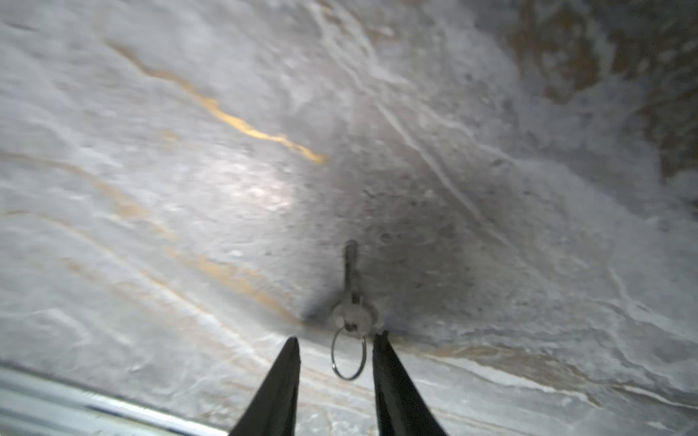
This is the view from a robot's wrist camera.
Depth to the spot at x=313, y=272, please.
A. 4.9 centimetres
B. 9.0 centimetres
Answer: B.
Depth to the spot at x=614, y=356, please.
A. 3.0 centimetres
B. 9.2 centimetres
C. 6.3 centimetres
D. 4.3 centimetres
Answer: B.
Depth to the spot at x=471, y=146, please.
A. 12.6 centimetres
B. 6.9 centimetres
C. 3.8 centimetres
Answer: B.
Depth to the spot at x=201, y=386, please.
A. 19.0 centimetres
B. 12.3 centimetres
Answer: B.
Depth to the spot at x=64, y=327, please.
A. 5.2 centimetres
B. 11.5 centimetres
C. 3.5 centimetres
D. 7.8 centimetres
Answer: B.
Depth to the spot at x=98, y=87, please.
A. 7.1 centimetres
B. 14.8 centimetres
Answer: A.
